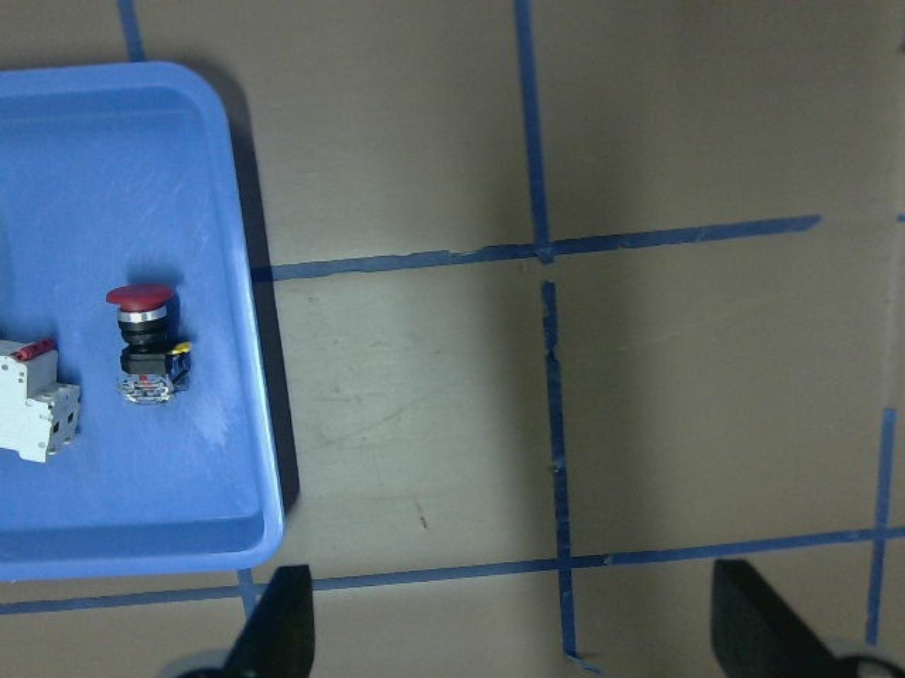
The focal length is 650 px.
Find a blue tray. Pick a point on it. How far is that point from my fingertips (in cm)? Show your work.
Where the fingertips would meet: pixel (507, 575), depth: about 16.0 cm
Blue tray: pixel (118, 173), depth: about 38.9 cm
Ahead = object depth - fingertip depth = 38.9 - 16.0 = 22.9 cm
Right of the fingertips: about -21.5 cm
Down from the fingertips: about -15.7 cm
Total distance = sqrt(ahead^2 + right^2 + down^2) = sqrt(22.9^2 + (-21.5)^2 + (-15.7)^2) = 35.1 cm
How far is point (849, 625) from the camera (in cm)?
49.3
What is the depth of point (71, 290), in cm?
40.7
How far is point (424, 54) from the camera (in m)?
0.379
